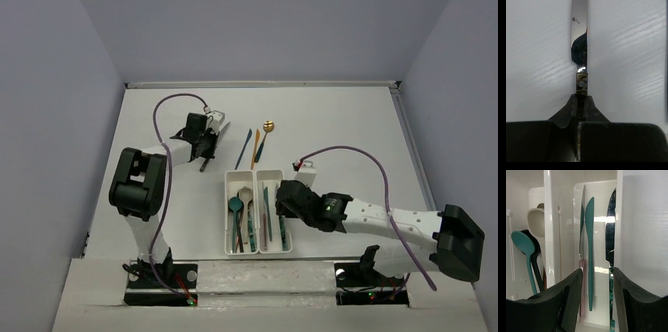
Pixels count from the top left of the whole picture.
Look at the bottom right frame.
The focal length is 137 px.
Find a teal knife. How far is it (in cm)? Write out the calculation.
Location: (590, 253)
Opposite edges: (589, 200), (589, 310)
Span in pixels = 310 - 200 = 110 px
Physical span ~ 18.6 cm
Depth = focal length * physical span / span in pixels = 137 * 18.6 / 110 = 23.2 cm
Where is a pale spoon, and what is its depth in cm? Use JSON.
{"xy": [536, 221], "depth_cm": 21.0}
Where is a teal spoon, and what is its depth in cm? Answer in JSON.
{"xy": [523, 244], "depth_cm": 22.1}
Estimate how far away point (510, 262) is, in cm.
22.7
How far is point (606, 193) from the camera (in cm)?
21.1
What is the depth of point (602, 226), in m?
0.220
